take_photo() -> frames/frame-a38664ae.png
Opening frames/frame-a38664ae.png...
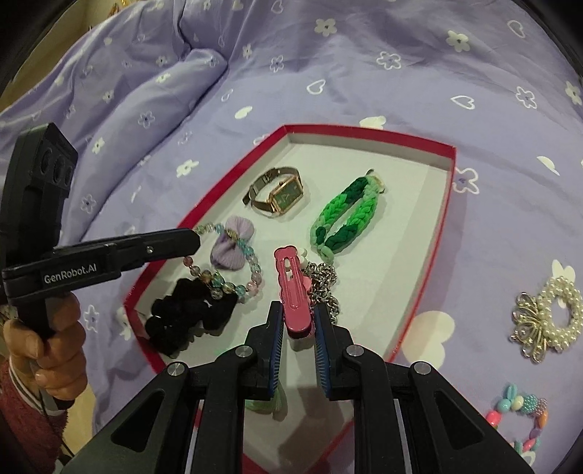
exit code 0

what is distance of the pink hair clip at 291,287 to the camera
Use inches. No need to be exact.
5

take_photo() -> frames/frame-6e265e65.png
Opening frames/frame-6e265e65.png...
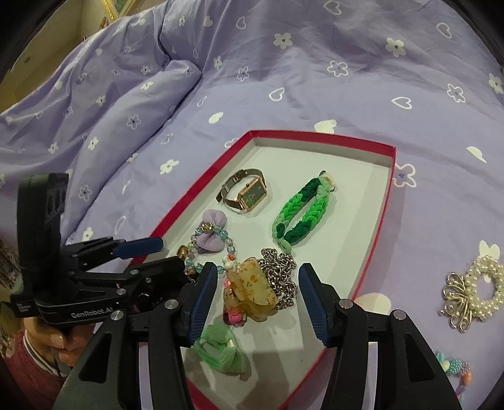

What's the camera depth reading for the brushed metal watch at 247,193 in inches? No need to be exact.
8

